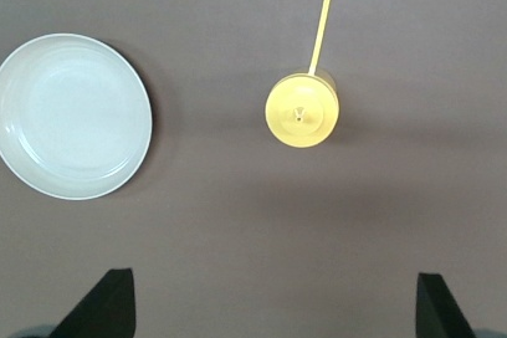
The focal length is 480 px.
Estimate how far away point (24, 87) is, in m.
0.573
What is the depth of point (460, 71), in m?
0.558
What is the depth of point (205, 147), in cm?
58.3
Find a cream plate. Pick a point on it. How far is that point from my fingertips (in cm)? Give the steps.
Where the fingertips would meet: pixel (279, 285), depth ~ 16.4 cm
Cream plate: pixel (68, 107), depth ~ 57.9 cm
Ahead = object depth - fingertip depth = 57.9 - 16.4 = 41.5 cm
Right of the fingertips ~ -28.2 cm
Down from the fingertips ~ -6.3 cm
Straight-line distance = sqrt(ahead**2 + right**2 + down**2) = sqrt(41.5**2 + (-28.2)**2 + (-6.3)**2) = 50.6 cm
